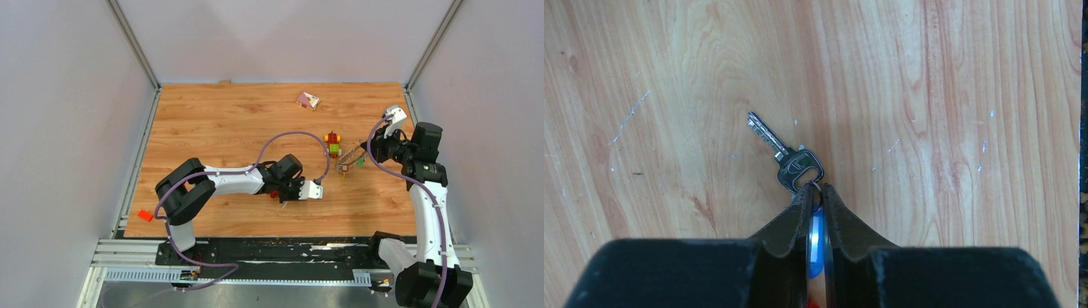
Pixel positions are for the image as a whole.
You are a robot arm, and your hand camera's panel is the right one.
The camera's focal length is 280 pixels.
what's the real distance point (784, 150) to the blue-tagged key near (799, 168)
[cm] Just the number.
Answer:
1.2
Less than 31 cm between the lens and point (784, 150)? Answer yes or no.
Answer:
Yes.
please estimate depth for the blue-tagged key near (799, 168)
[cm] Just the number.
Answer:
15.2
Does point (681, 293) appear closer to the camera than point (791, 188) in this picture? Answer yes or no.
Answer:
Yes.
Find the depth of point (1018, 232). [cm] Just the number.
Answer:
14.7
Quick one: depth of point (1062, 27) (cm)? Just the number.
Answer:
12.5
